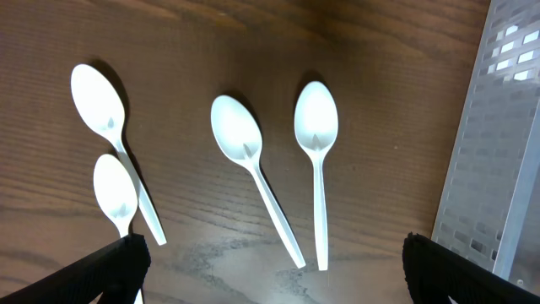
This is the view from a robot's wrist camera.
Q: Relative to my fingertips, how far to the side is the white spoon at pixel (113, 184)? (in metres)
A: 0.137 to the left
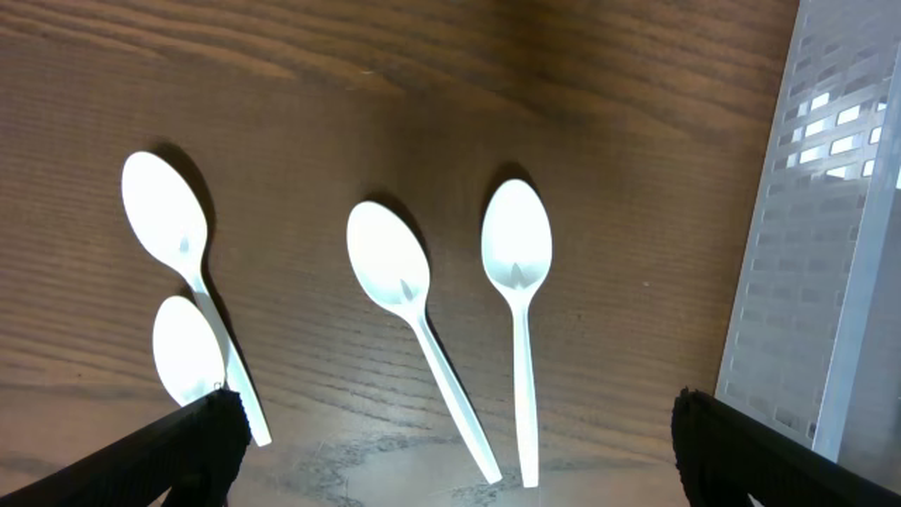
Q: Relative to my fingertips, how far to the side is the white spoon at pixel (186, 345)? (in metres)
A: 0.141 to the left
